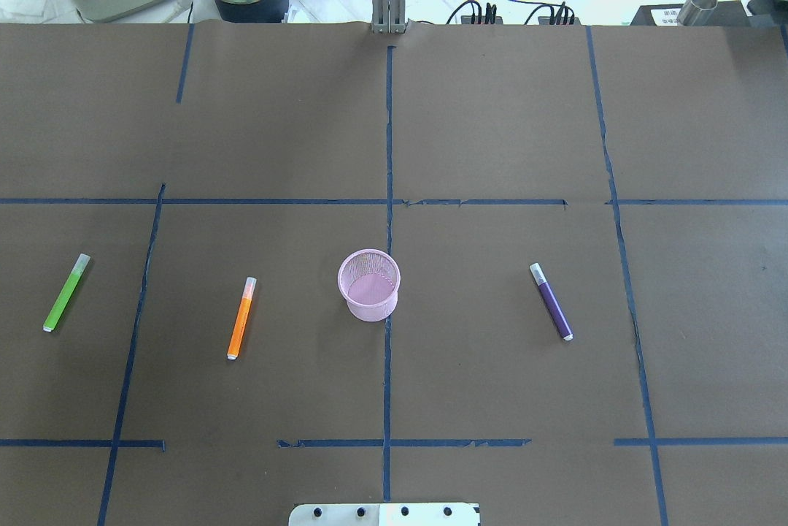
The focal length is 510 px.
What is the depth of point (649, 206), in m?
0.90
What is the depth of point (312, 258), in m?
0.86
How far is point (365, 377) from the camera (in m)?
0.79
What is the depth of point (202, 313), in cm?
82.4
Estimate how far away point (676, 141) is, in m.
0.94
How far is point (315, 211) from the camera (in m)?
0.89
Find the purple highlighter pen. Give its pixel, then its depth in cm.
(550, 301), 82.7 cm
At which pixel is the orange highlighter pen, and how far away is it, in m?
(238, 332), 0.804 m
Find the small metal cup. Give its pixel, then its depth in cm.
(693, 12), 107.5 cm
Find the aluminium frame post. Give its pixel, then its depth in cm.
(388, 16), 99.6 cm
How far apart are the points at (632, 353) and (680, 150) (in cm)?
40.4
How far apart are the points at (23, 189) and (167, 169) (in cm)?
24.7
